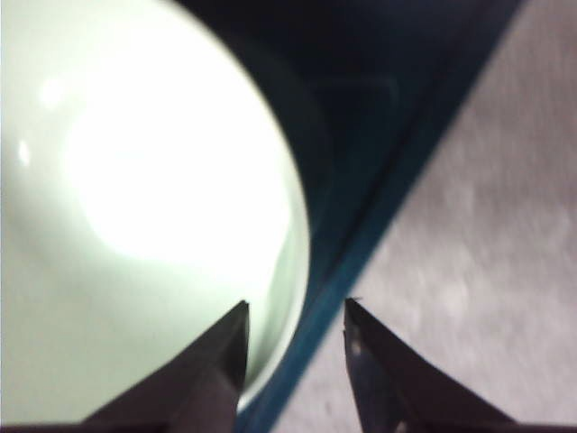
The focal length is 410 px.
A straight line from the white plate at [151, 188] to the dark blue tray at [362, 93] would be 0.084 metres long.
